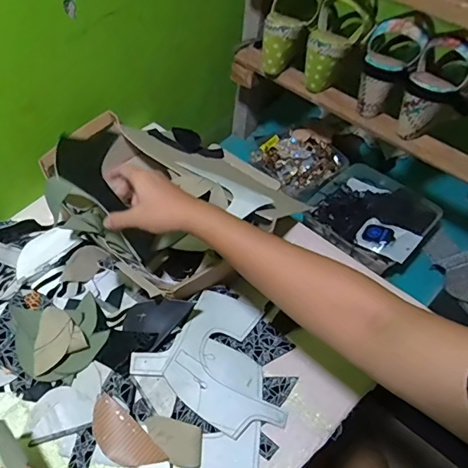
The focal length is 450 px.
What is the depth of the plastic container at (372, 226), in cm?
86.4
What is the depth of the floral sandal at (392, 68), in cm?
67.8
